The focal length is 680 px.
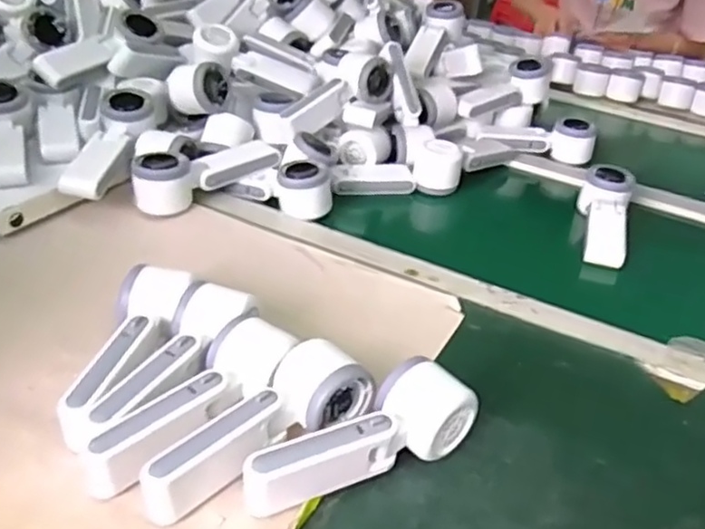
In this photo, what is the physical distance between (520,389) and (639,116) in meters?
0.862

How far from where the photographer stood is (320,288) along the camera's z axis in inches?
25.45

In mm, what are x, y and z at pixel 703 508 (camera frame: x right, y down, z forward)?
(245, 171, 467)

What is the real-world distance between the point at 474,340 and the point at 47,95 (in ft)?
1.901

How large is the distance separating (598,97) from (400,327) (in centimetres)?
82.8

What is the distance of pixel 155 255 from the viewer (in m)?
0.676

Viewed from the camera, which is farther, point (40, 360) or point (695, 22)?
point (695, 22)

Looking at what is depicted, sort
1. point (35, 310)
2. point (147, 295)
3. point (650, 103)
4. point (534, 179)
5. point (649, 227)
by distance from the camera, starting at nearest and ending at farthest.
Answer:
1. point (147, 295)
2. point (35, 310)
3. point (534, 179)
4. point (650, 103)
5. point (649, 227)

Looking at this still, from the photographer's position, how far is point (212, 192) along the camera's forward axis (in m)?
0.787

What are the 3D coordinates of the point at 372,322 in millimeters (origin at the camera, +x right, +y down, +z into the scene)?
(19, 52, 622)

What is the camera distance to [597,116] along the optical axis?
1.251m

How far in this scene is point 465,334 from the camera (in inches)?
24.31

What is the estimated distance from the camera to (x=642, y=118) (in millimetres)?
1234

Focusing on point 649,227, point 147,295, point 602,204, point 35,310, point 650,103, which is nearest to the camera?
point 147,295

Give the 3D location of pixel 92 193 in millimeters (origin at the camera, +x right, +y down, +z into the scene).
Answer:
(-268, -74, 722)

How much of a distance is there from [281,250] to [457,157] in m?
0.274

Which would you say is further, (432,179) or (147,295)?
(432,179)

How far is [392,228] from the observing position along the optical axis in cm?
103.9

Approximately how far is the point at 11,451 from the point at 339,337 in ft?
0.847

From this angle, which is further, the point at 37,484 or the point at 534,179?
the point at 534,179

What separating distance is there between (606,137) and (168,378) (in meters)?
1.082

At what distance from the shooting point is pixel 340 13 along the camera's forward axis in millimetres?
1012

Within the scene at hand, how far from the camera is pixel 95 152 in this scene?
74.5 cm
